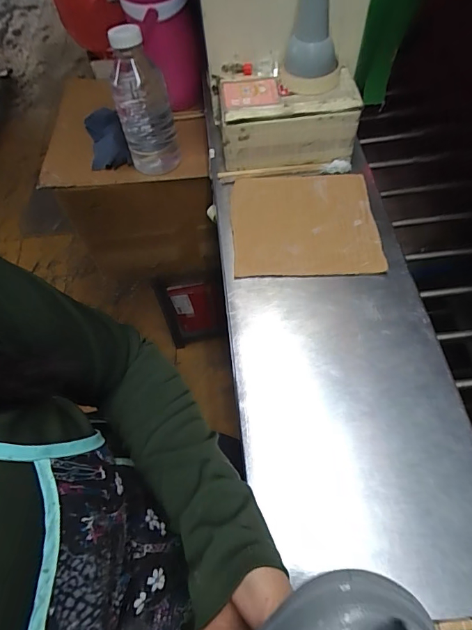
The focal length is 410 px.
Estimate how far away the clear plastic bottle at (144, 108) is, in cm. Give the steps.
Edges: (122, 24), (159, 175)
True size ≈ 25.4 cm
Apparent size = √((159 - 122)² + (175 - 24)²) = 155 px
Depth = focal length · true size / apparent size = 410 · 25.4 / 155 = 67.2 cm
